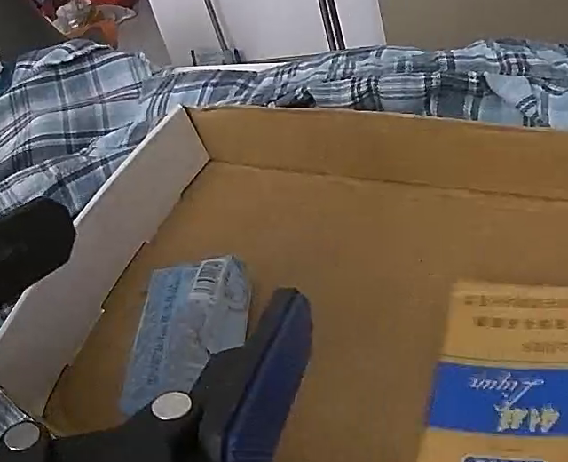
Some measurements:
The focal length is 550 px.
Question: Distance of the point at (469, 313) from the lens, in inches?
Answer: Looks like 7.4in.

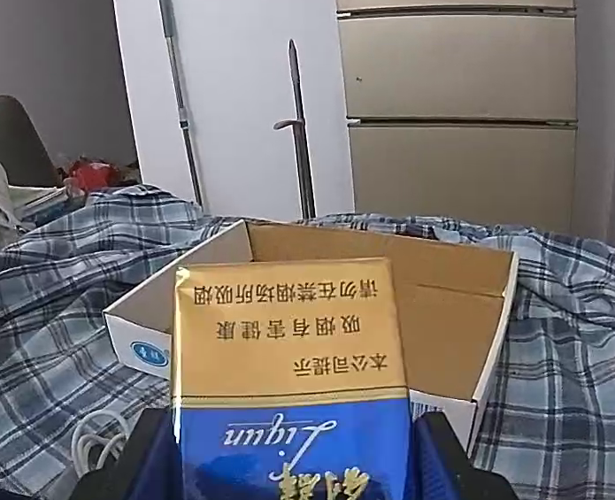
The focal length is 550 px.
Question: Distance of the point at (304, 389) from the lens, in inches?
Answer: Looks like 4.3in.

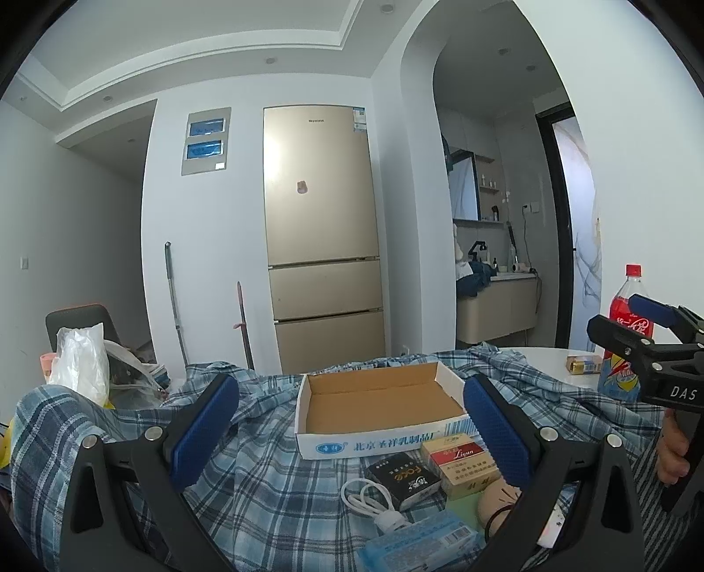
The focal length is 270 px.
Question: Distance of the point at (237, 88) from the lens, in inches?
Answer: Looks like 55.5in.

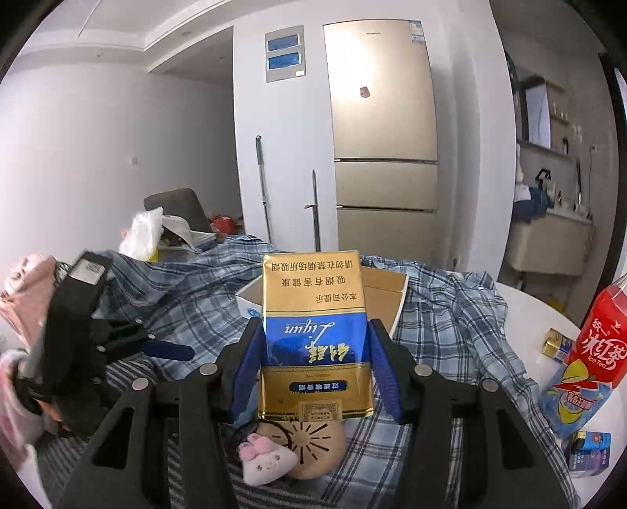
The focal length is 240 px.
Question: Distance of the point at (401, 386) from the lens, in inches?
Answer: Looks like 2.6in.

